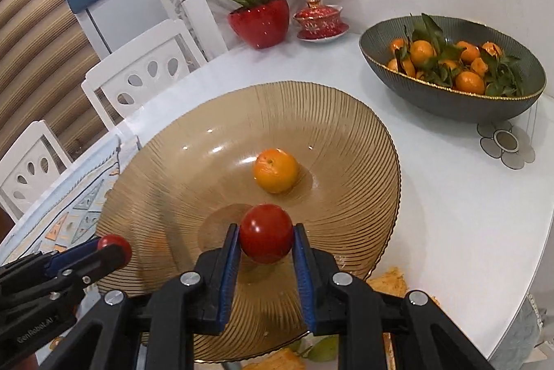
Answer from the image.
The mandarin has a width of 4.7cm.
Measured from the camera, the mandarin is 23.7cm away.
